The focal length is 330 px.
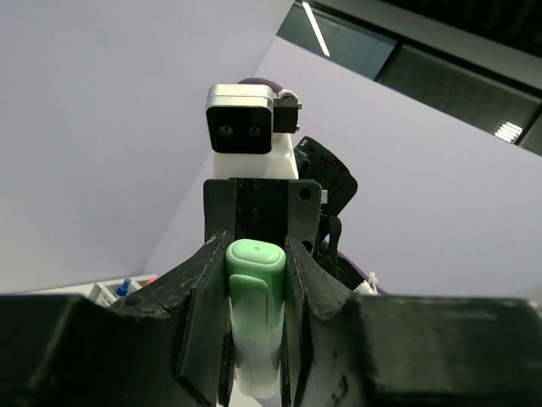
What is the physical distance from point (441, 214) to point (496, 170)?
0.486 ft

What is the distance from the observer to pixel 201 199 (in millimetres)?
1034

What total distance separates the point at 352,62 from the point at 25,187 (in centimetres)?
241.8

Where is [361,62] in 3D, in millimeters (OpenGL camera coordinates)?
(679, 1085, -2490)

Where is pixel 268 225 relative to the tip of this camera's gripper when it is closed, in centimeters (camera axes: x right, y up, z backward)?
(0.4, 0.5, -6.2)

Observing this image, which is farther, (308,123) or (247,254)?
(308,123)

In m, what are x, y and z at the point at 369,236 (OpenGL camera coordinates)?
(0.246, -0.076, -0.829)

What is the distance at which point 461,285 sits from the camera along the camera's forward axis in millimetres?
746

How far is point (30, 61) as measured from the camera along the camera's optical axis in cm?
53.1

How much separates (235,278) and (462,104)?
8.450ft

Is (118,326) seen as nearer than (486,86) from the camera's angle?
Yes

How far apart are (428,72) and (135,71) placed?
222.5cm

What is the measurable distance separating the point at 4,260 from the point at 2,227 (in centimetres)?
8.7

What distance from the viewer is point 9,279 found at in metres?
0.713

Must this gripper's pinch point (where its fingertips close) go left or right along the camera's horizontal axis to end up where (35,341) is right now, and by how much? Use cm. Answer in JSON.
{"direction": "left", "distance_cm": 1.6}

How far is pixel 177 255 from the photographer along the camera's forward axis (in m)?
1.051

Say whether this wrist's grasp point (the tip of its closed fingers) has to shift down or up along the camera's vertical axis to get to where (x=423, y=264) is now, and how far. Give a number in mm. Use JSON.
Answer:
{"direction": "down", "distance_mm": 118}

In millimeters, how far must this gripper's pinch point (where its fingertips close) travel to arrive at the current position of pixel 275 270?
49

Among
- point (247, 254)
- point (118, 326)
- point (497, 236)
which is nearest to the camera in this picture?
point (118, 326)

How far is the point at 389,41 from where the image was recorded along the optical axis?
2424 mm

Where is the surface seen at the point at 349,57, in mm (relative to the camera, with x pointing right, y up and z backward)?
(599, 1140, -2528)

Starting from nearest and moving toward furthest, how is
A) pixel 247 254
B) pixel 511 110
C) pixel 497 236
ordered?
1. pixel 247 254
2. pixel 497 236
3. pixel 511 110

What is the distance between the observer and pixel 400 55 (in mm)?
2384

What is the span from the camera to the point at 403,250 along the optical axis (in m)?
0.797

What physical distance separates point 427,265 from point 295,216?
68.4 centimetres

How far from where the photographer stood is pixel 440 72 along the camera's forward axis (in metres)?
2.274

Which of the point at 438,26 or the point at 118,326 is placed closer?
the point at 118,326
